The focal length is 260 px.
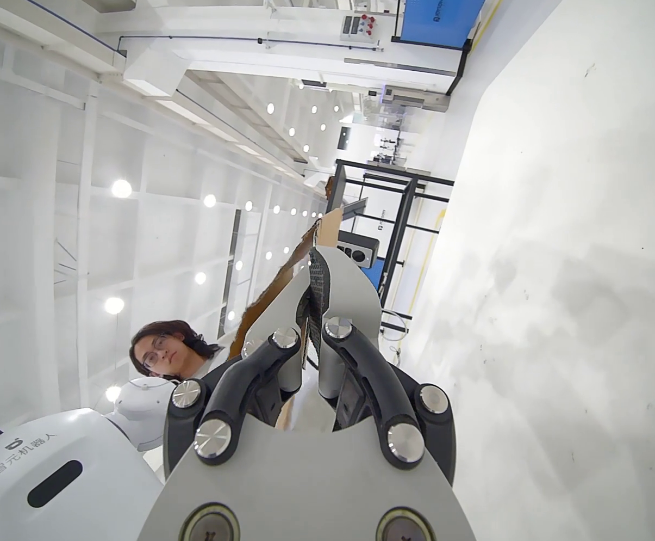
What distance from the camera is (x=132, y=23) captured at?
255.5cm

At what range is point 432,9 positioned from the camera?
2.412 meters

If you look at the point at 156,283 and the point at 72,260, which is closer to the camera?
the point at 72,260

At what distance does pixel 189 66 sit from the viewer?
294.8 centimetres

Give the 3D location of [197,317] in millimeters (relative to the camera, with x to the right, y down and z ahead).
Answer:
(-2362, 843, 4579)

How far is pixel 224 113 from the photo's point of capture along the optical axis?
4.009m

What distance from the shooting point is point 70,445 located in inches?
12.79

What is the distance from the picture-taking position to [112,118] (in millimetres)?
2822

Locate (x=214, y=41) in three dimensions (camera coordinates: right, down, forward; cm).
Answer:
(-128.2, -258.2, 269.8)

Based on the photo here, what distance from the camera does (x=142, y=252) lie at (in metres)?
3.474

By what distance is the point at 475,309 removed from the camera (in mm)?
353

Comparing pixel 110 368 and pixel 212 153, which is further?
pixel 212 153

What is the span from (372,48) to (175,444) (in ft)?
12.502

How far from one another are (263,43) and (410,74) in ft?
5.671

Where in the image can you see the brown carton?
[276,284]

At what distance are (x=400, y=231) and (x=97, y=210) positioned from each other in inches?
138.21

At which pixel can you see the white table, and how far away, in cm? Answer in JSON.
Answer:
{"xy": [557, 308], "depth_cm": 20.4}

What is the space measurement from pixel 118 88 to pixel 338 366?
422.5cm
